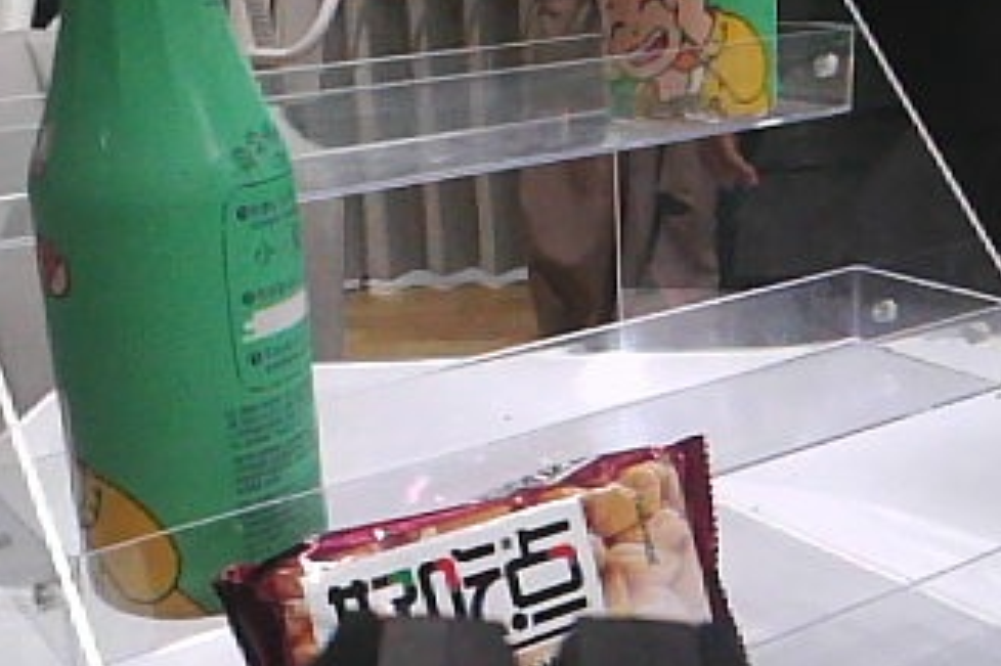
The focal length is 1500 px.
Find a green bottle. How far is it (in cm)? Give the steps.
Pixel: (164, 197)
Edge pixels: (32, 208), (291, 174)
Size in pixels = √((291 − 32)² + (208 − 174)²) = 261 px
Actual size ≈ 6.3 cm
Distance from the camera = focal length × actual size / size in pixels = 1500 × 6.3 / 261 = 36.2 cm
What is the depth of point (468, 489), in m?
0.405
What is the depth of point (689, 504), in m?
0.415
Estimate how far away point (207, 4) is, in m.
0.365
